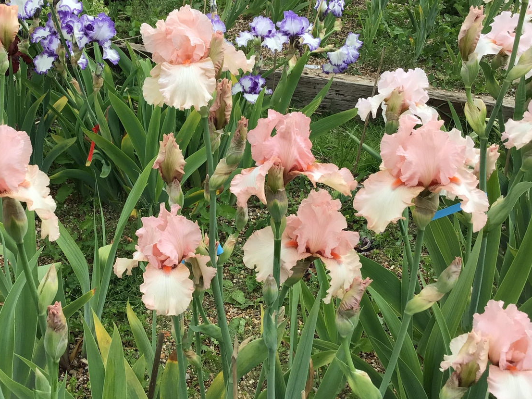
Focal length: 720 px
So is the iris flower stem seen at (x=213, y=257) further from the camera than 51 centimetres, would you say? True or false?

True.

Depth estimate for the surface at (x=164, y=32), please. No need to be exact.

73 centimetres.

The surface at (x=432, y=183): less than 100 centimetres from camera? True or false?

True.

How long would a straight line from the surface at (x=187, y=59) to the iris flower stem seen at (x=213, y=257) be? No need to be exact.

20 centimetres.

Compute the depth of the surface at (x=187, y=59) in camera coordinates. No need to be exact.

74 centimetres.

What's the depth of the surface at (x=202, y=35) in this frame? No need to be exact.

74 centimetres.

